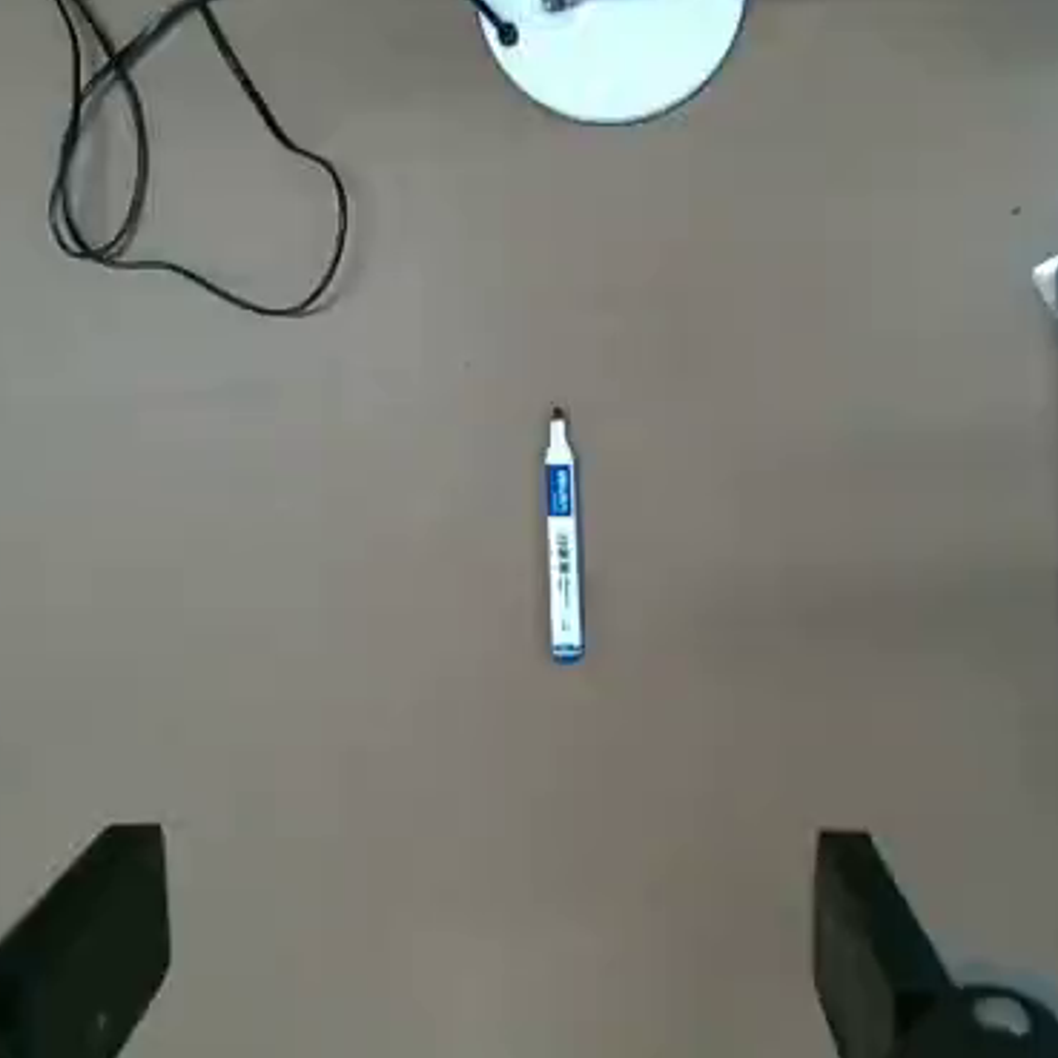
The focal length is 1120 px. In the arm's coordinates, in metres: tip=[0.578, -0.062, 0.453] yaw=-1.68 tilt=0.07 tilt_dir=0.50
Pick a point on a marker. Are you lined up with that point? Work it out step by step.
Marker: at (560, 531)
Going straight down, the gripper lands at: (587, 520)
Gap right in the picture: about -0.013 m
Gap up in the picture: about -0.006 m
Picture right, in the arm's axes = (cos(yaw), sin(yaw)) = (cos(-1.68), sin(-1.68)) = (-0.109, -0.994)
Picture up, in the arm's axes = (-sin(yaw), cos(yaw)) = (0.994, -0.109)
Move = gap right * picture right + gap up * picture up = -0.013 * (-0.109, -0.994) + (-0.006) * (0.994, -0.109) = (-0.005, 0.014) m
Goal = tip + move = (0.578, -0.062) + (-0.005, 0.014) = (0.573, -0.048) m
Distance to move = sqrt((-0.005)^2 + 0.014^2) = 0.015 m
Lined up (within 0.02 m)? 0.015 < 0.02, so yes
